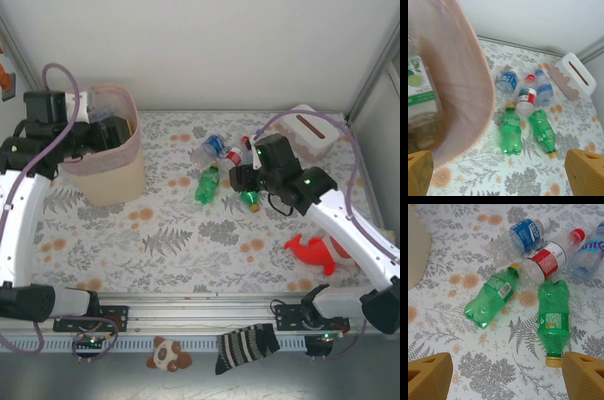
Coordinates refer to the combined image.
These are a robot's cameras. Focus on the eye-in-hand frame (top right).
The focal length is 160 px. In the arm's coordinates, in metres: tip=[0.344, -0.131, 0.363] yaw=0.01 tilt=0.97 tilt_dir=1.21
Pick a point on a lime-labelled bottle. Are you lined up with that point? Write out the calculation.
Lime-labelled bottle: at (411, 86)
Spot straight below the gripper: (432, 169)
Error right in the picture: about -0.067 m
Error up in the picture: about 0.114 m
Picture right, in the arm's axes = (cos(yaw), sin(yaw)) = (cos(0.01), sin(0.01)) = (1.000, 0.010)
Picture up, in the arm's axes = (-sin(yaw), cos(yaw)) = (-0.010, 1.000)
Move = error right * picture right + error up * picture up = -0.067 * (1.000, 0.010) + 0.114 * (-0.010, 1.000) = (-0.068, 0.113) m
New position = tip + move = (0.344, -0.131) + (-0.068, 0.113) = (0.276, -0.018) m
Length of the move = sqrt((-0.068)^2 + 0.113^2) = 0.132 m
Lined up (within 0.02 m)? 0.132 >= 0.02, so no
